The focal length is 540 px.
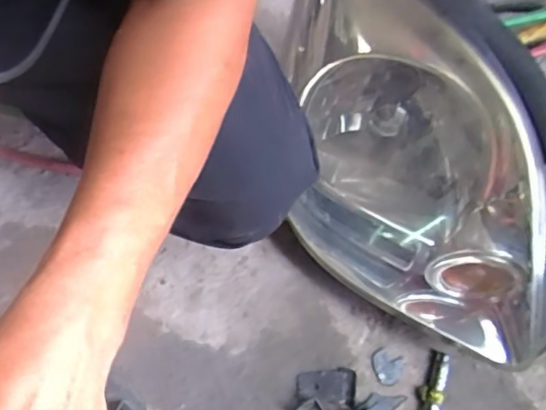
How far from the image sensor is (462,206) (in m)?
0.581

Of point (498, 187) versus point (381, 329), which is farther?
point (381, 329)

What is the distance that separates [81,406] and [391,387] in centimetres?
45.8

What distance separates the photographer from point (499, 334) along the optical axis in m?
0.570

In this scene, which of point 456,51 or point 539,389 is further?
point 539,389

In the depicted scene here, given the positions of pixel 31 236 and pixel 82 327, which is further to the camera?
pixel 31 236

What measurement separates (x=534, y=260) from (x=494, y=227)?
0.185 ft

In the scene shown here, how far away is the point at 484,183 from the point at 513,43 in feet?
0.406

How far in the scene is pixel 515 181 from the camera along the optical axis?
20.15 inches

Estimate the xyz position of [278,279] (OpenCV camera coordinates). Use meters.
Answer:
(0.004, 0.090, 0.641)

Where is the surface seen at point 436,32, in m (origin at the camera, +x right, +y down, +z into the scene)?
(0.136, -0.143, 0.512)

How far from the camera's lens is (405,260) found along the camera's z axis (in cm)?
58.4

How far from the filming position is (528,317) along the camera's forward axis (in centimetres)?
54.1

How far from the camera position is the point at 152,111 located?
0.981 ft

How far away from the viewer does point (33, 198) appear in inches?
24.97

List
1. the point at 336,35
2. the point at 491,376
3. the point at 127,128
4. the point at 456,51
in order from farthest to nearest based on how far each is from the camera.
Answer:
the point at 491,376 > the point at 336,35 > the point at 456,51 > the point at 127,128

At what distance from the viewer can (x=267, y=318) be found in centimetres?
62.6

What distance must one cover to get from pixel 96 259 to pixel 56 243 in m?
0.021

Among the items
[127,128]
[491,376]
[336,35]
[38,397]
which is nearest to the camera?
[38,397]

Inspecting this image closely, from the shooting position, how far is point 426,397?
0.620 m

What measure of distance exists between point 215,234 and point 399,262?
23.6 centimetres

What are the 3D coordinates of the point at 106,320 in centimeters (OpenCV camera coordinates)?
(-8.2, 5.7, 25.2)

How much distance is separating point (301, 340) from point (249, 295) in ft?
0.261
